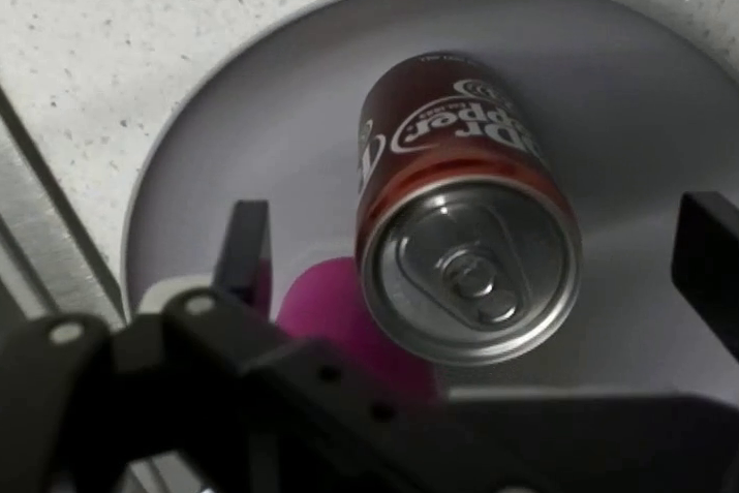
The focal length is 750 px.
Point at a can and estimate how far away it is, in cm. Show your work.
Pixel: (455, 139)
Opposite edges: (358, 209), (573, 209)
Span in the image = 573 − 358 = 215 px
True span ≈ 5.3 cm
Distance = focal length × true span ÷ span in the image = 750 × 5.3 ÷ 215 = 18.5 cm
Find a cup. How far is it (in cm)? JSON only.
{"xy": [325, 306], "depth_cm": 27.7}
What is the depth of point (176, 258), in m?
0.31
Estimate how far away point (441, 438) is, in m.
0.08
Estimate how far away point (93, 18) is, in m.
0.27
